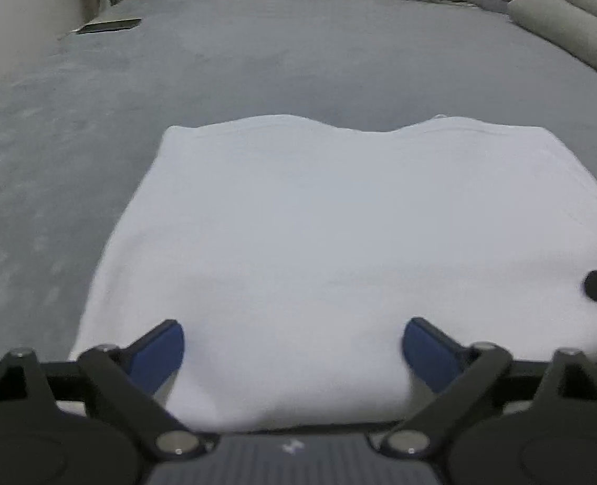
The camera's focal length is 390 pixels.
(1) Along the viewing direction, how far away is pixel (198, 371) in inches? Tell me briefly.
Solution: It's roughly 5.4 inches from the lens.
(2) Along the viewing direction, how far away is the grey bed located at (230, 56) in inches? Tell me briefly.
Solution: The grey bed located at (230, 56) sits about 20.3 inches away.
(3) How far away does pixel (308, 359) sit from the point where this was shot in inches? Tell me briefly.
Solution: 5.5 inches.
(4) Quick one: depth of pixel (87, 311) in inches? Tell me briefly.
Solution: Roughly 6.0 inches.
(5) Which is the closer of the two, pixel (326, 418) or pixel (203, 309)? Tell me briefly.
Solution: Pixel (326, 418).
